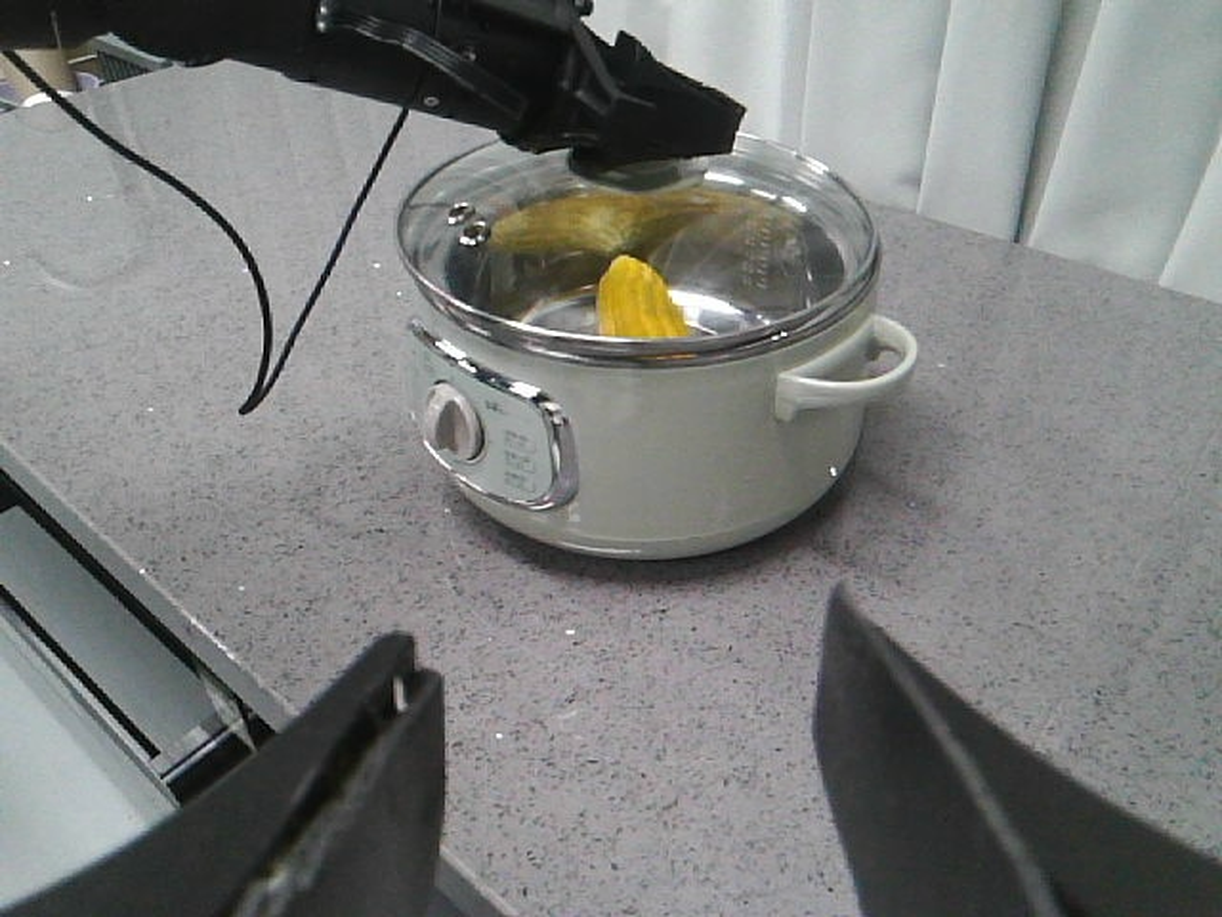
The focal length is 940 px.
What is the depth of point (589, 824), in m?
0.37
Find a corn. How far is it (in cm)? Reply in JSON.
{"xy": [634, 306], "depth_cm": 50.9}
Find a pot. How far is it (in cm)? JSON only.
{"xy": [617, 447], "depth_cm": 41.2}
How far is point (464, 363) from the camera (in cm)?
42.5
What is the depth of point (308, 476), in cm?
54.3
